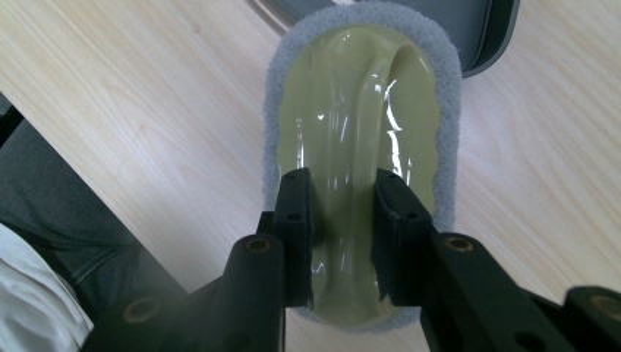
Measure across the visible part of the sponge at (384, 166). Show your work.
True span ≈ 7.8 cm
Edge pixels: (264, 160), (455, 171)
Span in the image = √((455 - 264)² + (171 - 160)²) = 191 px
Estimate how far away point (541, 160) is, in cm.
20.4
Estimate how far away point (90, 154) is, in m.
0.249
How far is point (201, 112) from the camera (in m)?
0.230
